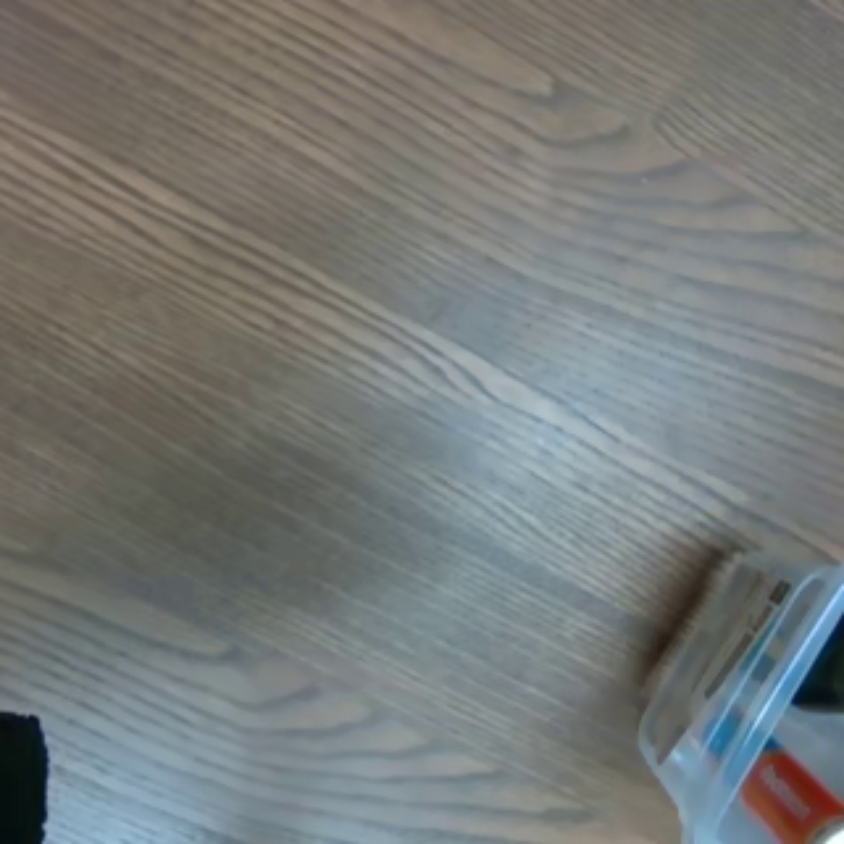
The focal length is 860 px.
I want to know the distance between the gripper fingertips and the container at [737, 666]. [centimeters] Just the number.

26.9

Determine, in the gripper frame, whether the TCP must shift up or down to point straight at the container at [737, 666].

down

